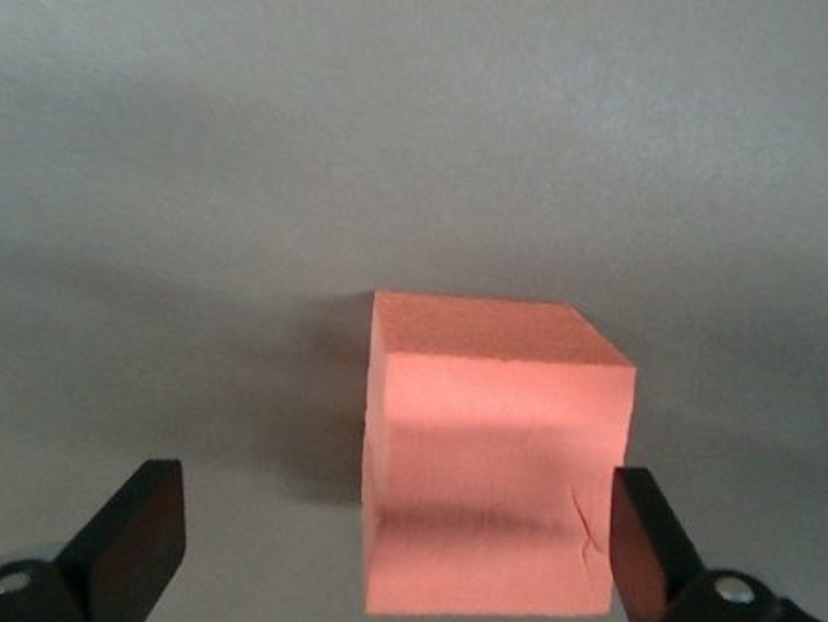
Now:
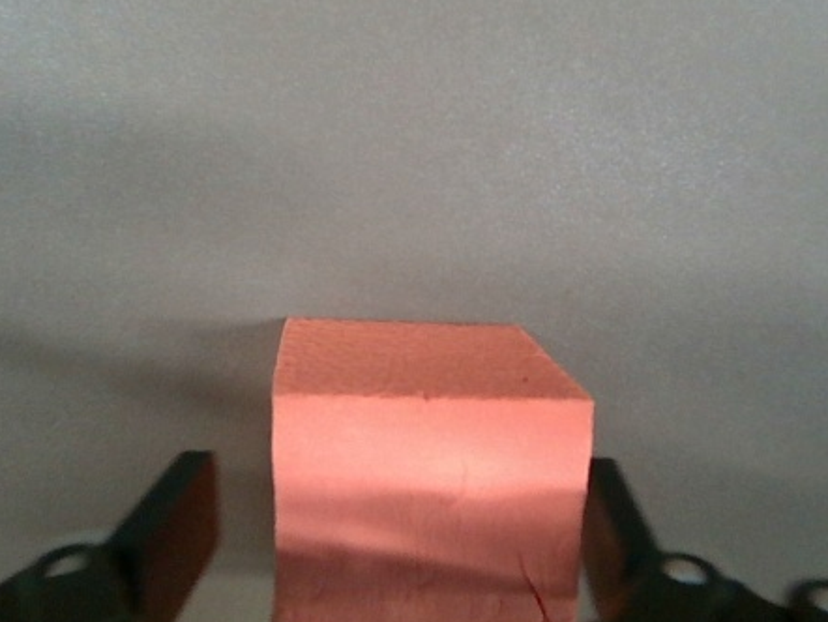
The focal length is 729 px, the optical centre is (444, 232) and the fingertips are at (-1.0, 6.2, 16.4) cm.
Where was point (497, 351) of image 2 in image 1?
[553, 325]
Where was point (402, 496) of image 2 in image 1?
[482, 439]
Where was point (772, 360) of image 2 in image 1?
[788, 342]
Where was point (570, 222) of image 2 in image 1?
[616, 218]
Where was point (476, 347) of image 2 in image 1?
[536, 321]
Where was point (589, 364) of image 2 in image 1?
[630, 340]
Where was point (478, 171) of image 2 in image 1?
[539, 172]
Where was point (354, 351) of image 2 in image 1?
[438, 320]
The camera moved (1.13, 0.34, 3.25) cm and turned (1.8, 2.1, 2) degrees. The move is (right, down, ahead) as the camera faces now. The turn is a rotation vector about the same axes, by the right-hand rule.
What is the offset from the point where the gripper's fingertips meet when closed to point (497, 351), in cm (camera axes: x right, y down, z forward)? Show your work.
In image 1: (553, 325)
Lens distortion: small
Corrected for the turn = (553, 325) rotated by (-1.8, -2.1, -2) degrees = (530, 344)
Shift in x = 530 - 497 = 33 px
Pixels from centre = 530 - 444 = 86 px
Depth = (focal length * move right - pixels from centre * move ahead) / shift = (729 * 1.13 - 86 * 3.25) / 33 = (823.77 - 279.5) / 33 = 544.27 / 33 = 16.5 cm
Right of the camera = (x - centre x) * depth / focal length = (497 - 444) * 16.5 / 729 = 1.2 cm
Down from the camera = (y - centre y) * depth / focal length = (351 - 232) * 16.5 / 729 = 2.7 cm
Offset = (right, down, depth) - fingertips = (1.2, 2.7, 16.5) - (-1.0, 6.2, 16.4) = (2.2, -3.5, 0.1) cm
If I closed now, would that point be between the fingertips? no
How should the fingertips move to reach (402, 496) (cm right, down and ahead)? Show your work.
In image 1: (482, 439)
Lens distortion: small
Corrected for the turn = (482, 439) rotated by (-1.8, -2.1, -2) degrees = (463, 463)
Shift in x = 463 - 402 = 61 px
Pixels from centre = 463 - 444 = 19 px
Depth = (focal length * move right - pixels from centre * move ahead) / shift = (729 * 1.13 - 19 * 3.25) / 61 = (823.77 - 61.75) / 61 = 762.02 / 61 = 12.5 cm
Right of the camera = (x - centre x) * depth / focal length = (402 - 444) * 12.5 / 729 = -0.7 cm
Down from the camera = (y - centre y) * depth / focal length = (496 - 232) * 12.5 / 729 = 4.5 cm
Offset = (right, down, depth) - fingertips = (-0.7, 4.5, 12.5) - (-1.0, 6.2, 16.4) = (0.3, -1.7, -3.9) cm
If I closed now, would that point be between the fingertips? no
